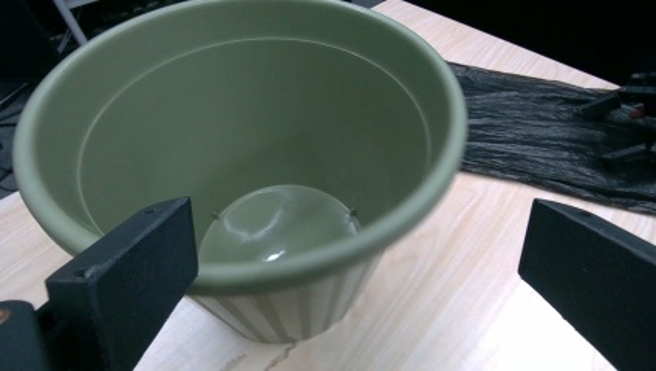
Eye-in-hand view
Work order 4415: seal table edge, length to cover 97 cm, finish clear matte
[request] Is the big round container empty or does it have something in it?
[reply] It is empty.
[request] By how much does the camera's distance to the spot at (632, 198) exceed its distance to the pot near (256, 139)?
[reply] My estimate is 2.2 inches.
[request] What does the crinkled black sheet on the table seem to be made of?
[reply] It seems to be made of thin plastic, like a bin bag.
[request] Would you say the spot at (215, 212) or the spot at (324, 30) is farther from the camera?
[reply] The spot at (215, 212), it's more distant.
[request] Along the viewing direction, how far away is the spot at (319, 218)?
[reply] Looks like 13.8 inches.
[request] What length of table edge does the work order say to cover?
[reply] 97 cm
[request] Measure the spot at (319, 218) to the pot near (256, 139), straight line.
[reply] approx 4.1 inches
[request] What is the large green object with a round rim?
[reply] It is a plant pot or a bucket-like container.
